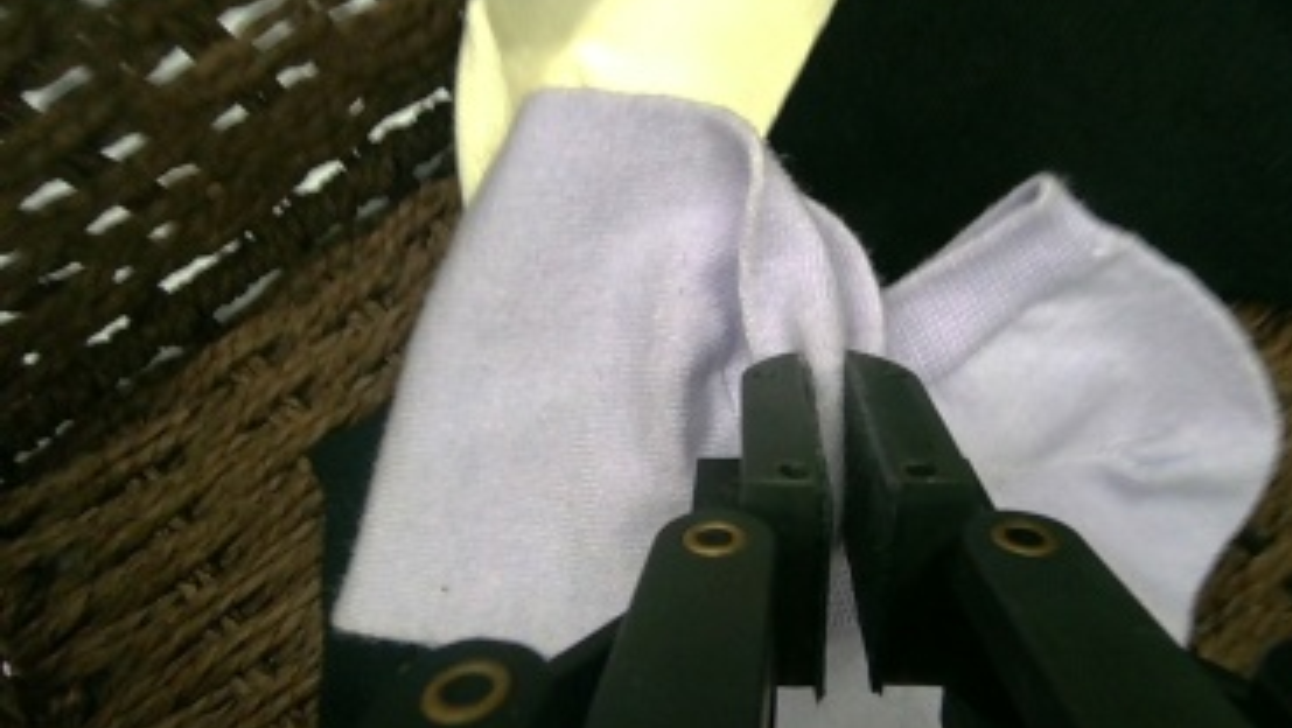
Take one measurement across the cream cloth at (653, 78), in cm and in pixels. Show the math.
Real span ≈ 6.1 cm
Edge pixels: (456, 78), (796, 78)
Apparent span = 796 - 456 = 340 px
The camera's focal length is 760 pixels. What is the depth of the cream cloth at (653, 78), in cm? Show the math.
Distance = focal length × real span / apparent span = 760 × 6.1 / 340 = 13.6 cm
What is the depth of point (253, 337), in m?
0.156
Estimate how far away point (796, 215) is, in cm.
9.7
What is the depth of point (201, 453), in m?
0.153
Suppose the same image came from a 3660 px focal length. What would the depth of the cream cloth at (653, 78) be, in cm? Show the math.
Distance = focal length × real span / apparent span = 3660 × 6.1 / 340 = 65.7 cm
